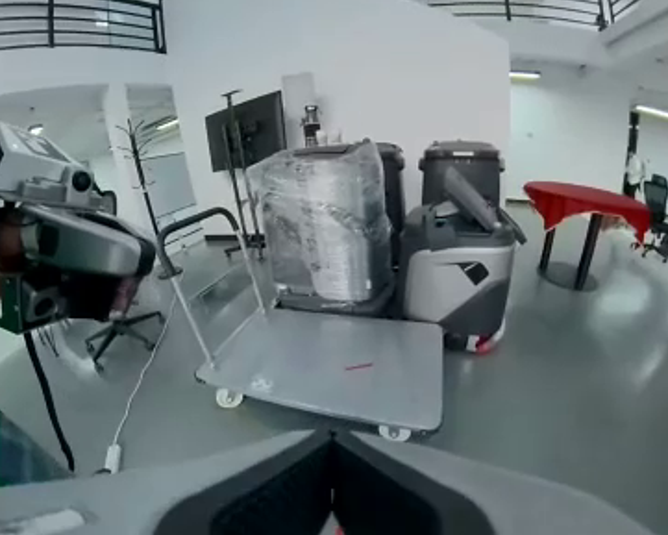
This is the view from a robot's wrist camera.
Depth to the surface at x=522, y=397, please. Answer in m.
1.094 metres
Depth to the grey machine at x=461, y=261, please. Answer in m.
1.230 metres
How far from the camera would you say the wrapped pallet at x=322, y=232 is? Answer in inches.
57.9 inches
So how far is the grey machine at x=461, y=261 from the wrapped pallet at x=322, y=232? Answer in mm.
706 millimetres
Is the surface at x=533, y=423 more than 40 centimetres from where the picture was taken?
Yes
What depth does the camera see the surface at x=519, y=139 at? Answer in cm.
439.4 centimetres
